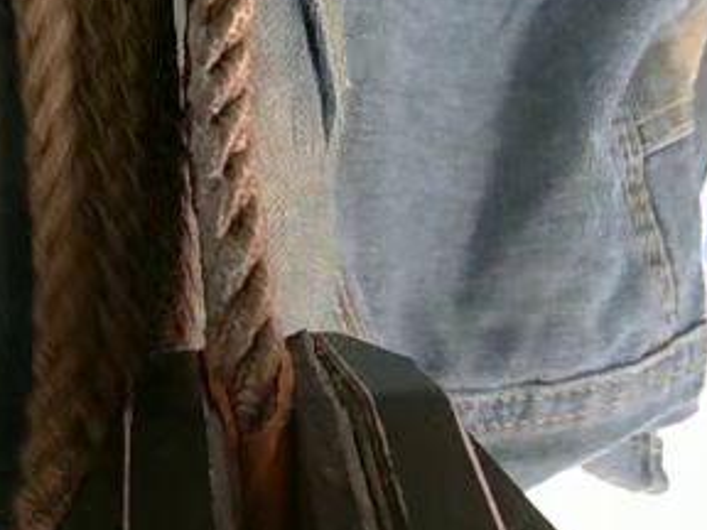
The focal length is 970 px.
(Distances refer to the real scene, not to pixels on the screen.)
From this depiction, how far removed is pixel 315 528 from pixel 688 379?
0.747 ft

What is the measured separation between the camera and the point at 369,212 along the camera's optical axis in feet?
0.69

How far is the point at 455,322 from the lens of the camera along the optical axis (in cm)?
23.2

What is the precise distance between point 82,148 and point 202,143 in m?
0.01

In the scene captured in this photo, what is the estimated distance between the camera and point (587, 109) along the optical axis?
254 mm

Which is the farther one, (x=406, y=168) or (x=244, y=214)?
(x=406, y=168)

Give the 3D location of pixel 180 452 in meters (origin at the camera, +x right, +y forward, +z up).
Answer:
(-0.013, 0.069, -0.014)

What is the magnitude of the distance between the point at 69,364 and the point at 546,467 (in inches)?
7.16

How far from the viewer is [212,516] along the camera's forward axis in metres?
0.06

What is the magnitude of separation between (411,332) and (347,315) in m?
0.03

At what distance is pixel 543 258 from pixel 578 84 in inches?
1.74

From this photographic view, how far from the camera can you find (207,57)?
3.35 inches

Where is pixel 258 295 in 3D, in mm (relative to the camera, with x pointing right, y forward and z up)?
(-8, 79, -3)

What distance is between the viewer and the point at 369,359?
8.2 centimetres

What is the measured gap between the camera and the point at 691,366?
0.28 m

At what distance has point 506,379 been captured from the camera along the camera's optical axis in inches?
9.44

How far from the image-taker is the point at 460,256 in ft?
0.77

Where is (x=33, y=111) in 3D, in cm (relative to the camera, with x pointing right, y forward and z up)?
(-3.0, 8.8, 1.4)

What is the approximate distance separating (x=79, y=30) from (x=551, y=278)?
0.17 meters
